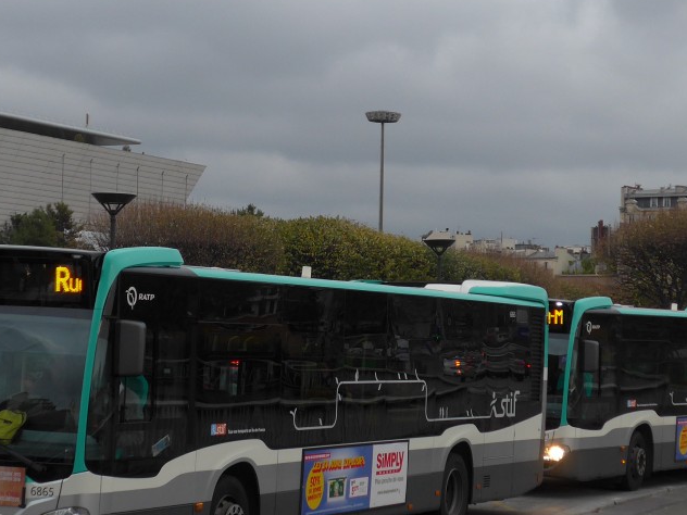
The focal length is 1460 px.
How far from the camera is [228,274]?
12.0m

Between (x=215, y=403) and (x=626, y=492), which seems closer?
(x=215, y=403)

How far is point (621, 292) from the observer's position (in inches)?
2690

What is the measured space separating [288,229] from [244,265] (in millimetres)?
8363

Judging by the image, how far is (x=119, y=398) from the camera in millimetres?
10579

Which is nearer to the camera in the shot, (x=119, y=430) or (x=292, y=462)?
(x=119, y=430)

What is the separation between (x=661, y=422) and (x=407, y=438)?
8.78 m

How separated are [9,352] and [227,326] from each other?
2.06m

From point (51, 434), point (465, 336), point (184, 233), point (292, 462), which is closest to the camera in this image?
point (51, 434)

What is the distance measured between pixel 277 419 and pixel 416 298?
301cm

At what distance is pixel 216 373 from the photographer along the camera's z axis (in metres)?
11.8

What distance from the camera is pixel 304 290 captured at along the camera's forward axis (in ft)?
43.1

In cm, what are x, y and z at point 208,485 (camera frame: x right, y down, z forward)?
(-107, 180, 1160)

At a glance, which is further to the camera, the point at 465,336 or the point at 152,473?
the point at 465,336

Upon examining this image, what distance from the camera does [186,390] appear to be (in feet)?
37.5

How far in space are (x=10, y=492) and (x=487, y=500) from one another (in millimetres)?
7686

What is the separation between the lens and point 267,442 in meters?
12.5

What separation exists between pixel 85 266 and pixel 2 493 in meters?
1.70

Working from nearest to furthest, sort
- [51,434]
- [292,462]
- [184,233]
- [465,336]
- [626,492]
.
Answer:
[51,434]
[292,462]
[465,336]
[626,492]
[184,233]

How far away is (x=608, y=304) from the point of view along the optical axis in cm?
2115

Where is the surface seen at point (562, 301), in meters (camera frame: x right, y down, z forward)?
(3.12, 0.62, 20.83)

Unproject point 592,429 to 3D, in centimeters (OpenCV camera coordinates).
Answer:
(348, 240, 2049)

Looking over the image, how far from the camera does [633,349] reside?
21.6 m
